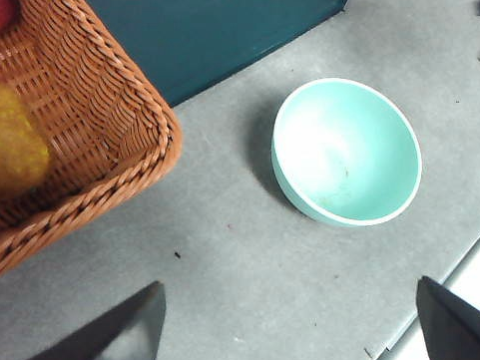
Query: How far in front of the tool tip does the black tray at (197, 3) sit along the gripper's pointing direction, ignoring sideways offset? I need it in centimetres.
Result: 32.8
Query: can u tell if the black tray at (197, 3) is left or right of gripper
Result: left
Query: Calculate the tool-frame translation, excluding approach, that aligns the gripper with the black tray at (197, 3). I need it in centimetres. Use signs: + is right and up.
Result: -8.6, 7.9
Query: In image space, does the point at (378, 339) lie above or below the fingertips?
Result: below
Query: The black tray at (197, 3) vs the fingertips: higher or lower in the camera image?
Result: higher
